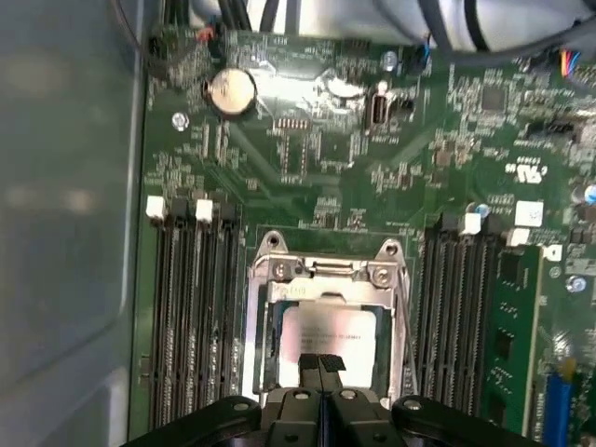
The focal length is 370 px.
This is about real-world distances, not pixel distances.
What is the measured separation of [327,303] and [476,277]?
0.07 metres

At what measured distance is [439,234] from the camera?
166 mm

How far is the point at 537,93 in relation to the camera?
0.582ft

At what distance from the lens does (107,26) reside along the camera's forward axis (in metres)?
0.14

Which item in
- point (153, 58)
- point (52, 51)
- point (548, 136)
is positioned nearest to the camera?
point (52, 51)

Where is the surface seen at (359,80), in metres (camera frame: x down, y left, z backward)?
(-0.070, -0.030, -0.174)

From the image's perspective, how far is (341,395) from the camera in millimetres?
112

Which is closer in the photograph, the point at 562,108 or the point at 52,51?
the point at 52,51

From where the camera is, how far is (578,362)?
17.2cm

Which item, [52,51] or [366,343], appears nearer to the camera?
[52,51]

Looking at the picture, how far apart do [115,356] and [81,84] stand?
0.370ft

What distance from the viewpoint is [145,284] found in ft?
0.57

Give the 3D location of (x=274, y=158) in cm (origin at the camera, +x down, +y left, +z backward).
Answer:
(-3.3, 1.0, -17.4)

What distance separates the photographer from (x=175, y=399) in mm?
175

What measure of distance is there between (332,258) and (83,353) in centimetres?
10.8

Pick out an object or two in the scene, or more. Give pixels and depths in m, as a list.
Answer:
- cpu (328, 328): 0.170 m
- motherboard (316, 159): 0.175 m

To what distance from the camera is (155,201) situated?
0.15 m

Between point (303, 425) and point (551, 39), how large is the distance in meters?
0.19
